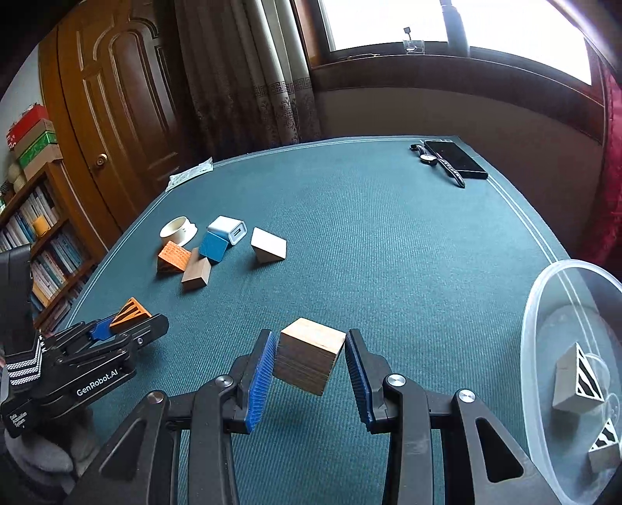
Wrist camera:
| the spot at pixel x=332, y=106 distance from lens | 753 millimetres. |
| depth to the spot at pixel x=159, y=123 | 861 millimetres. |
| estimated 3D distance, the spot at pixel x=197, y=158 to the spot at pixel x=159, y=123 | 317 millimetres. |
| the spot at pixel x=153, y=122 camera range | 840 millimetres. |
